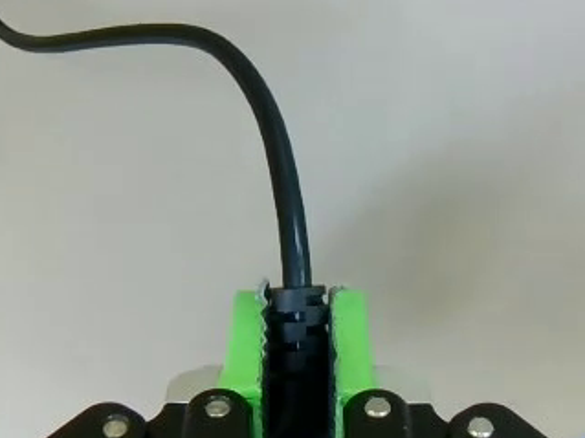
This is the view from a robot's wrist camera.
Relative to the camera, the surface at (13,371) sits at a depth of 373 mm.
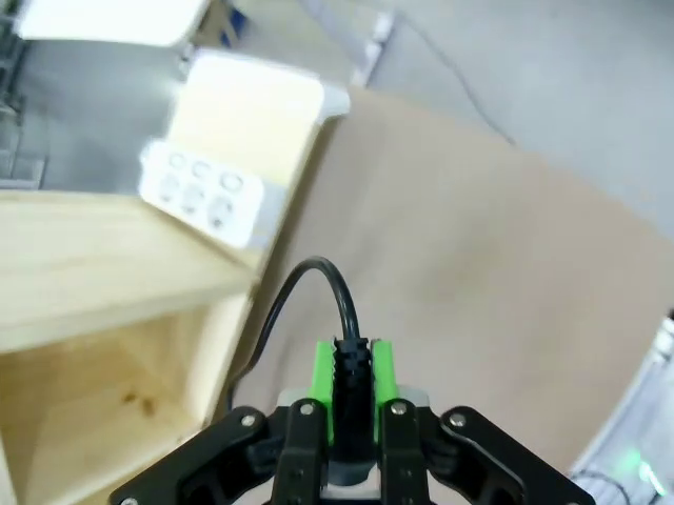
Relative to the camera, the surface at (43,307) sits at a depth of 182 mm.
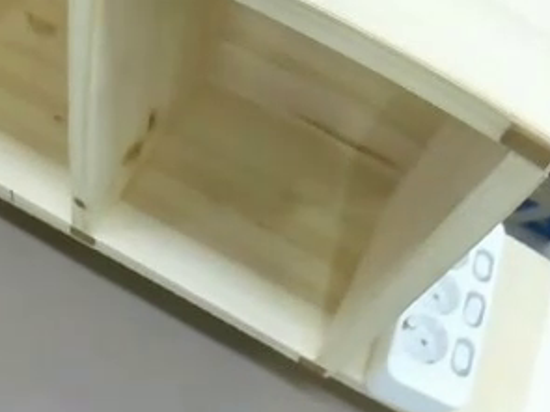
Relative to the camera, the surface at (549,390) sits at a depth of 530 mm.
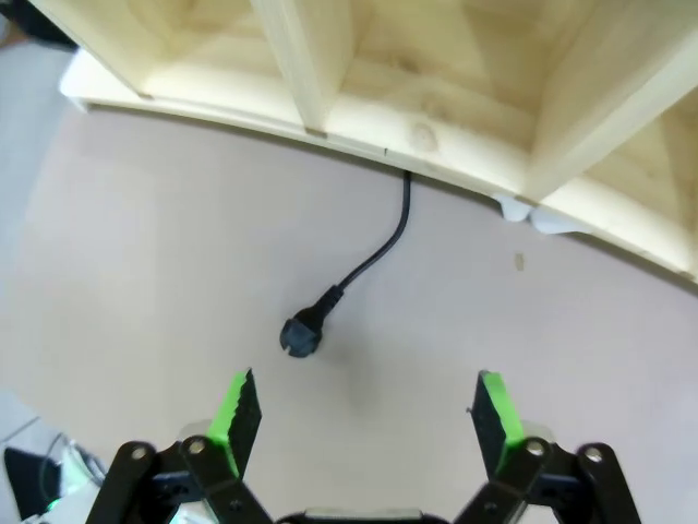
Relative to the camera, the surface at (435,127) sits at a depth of 299 mm.
